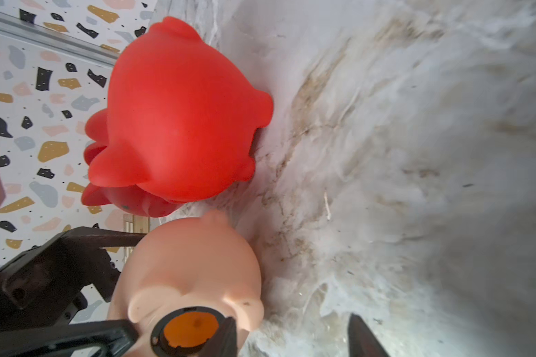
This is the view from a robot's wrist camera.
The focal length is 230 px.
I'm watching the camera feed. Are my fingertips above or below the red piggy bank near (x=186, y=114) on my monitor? Below.
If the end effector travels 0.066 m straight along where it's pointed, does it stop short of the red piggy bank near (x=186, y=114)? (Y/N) Y.
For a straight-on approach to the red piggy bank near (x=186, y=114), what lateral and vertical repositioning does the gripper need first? Left 0.066 m, up 0.067 m.
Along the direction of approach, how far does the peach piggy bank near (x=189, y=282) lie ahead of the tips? 0.034 m.
